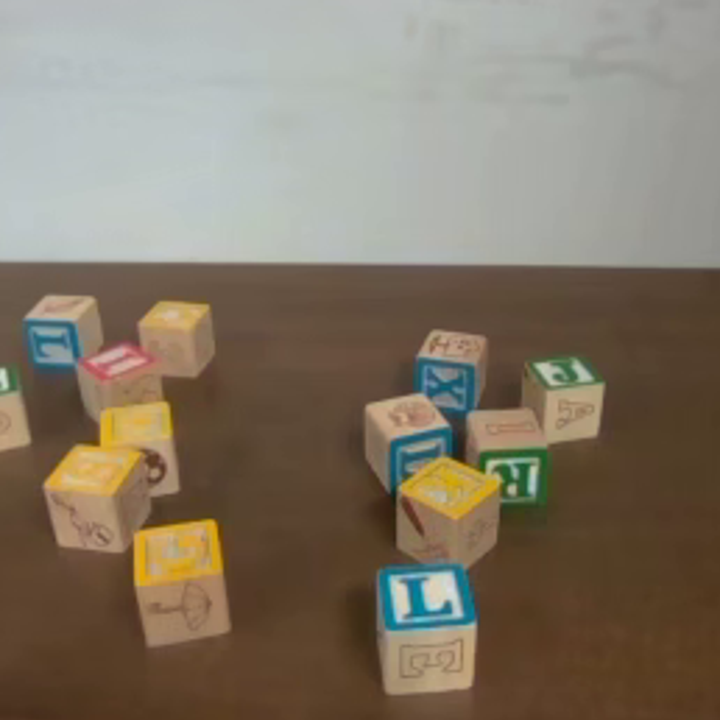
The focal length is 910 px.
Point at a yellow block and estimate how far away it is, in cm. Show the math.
Pixel: (177, 545)
Opposite edges: (134, 559), (217, 547)
Size in pixels = √((217 − 134)² + (559 − 547)²) = 84 px
Actual size ≈ 3.0 cm
Distance = focal length × actual size / size in pixels = 910 × 3.0 / 84 = 32.5 cm
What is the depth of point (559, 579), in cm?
36.0
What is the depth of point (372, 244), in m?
0.63
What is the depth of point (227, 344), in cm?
53.9
